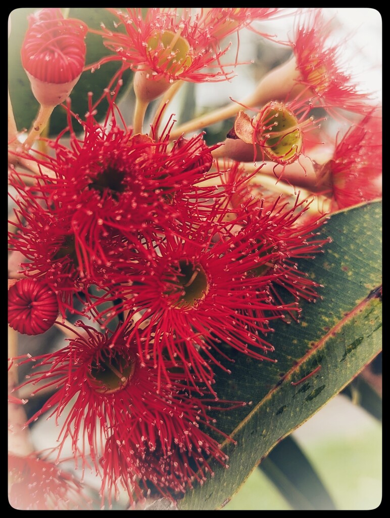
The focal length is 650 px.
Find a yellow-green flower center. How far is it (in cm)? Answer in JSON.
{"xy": [279, 133], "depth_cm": 16.3}
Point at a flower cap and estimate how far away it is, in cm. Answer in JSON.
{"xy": [53, 54], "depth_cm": 16.0}
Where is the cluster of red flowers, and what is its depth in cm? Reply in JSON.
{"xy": [164, 240], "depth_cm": 15.8}
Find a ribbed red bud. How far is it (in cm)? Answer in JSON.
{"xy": [31, 306], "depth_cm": 15.9}
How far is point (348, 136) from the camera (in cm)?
18.1
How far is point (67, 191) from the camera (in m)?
0.153
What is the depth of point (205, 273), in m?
0.163
